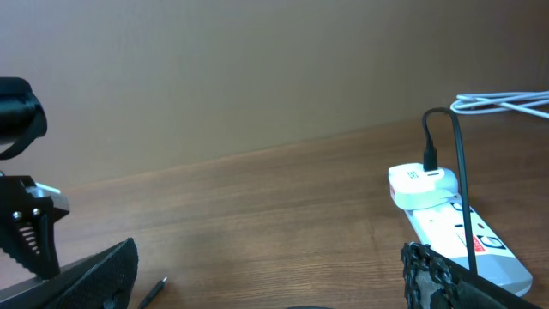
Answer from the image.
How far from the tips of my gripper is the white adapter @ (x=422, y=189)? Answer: 27.6 centimetres.
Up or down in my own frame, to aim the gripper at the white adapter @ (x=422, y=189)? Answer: Down.
